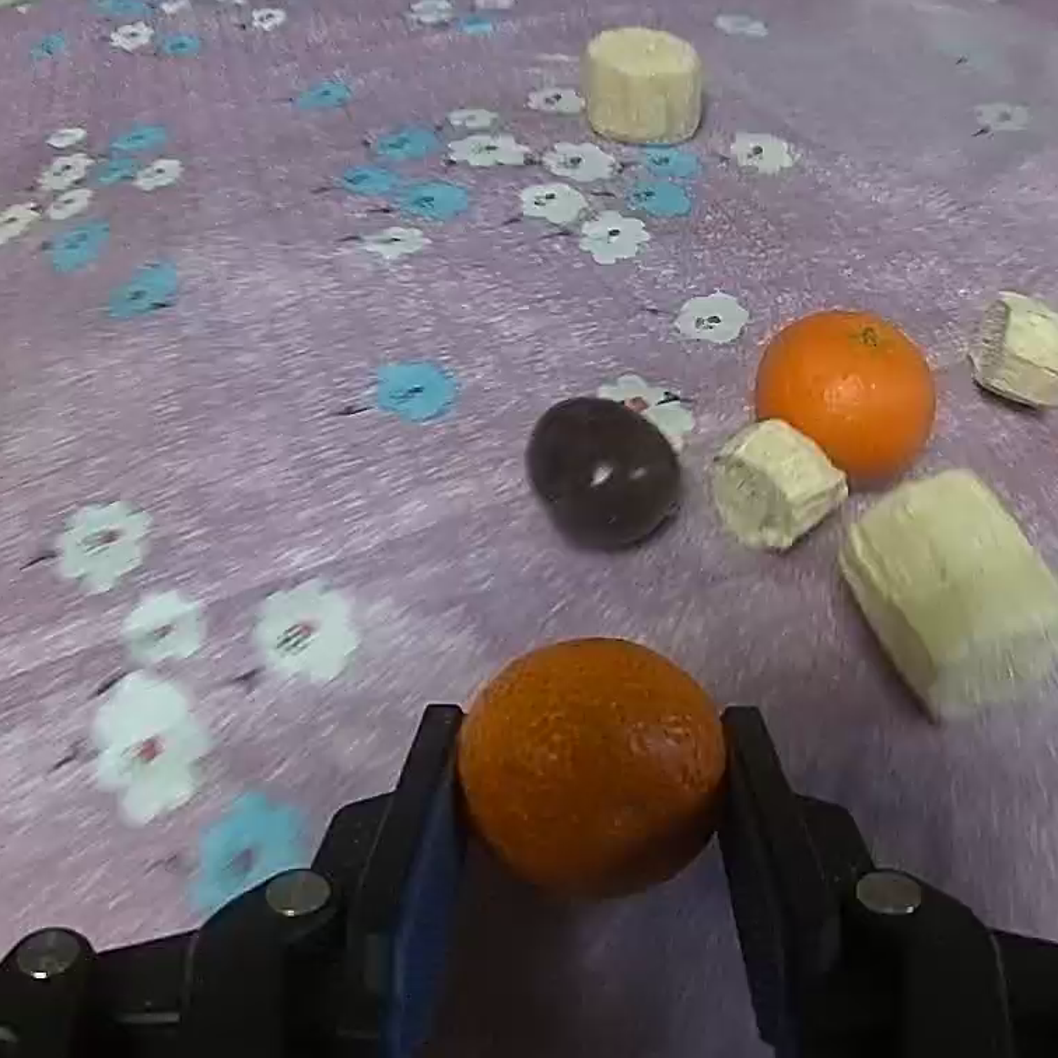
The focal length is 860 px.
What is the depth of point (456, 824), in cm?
9.9
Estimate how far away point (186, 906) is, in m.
0.11
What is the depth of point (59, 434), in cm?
17.2
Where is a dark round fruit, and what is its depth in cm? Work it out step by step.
Location: (605, 473)
Endpoints: (559, 403), (647, 535)
Apparent size = √((647 − 559)² + (535 − 403)²) = 159 px
Physical size ≈ 2.7 cm
Distance from the camera = focal length × physical size / apparent size = 860 × 2.7 / 159 = 14.6 cm
